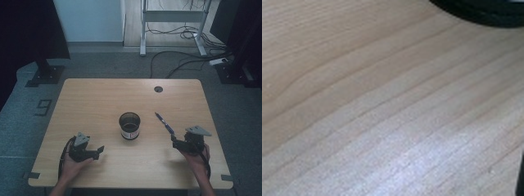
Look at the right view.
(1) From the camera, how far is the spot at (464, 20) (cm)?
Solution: around 20.4 cm
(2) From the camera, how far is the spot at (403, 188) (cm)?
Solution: around 13.9 cm
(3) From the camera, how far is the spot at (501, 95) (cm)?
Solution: around 17.6 cm
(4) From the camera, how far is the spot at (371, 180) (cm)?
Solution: around 13.8 cm
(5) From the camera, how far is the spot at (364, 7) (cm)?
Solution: around 19.7 cm
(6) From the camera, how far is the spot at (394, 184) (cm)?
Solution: around 13.9 cm
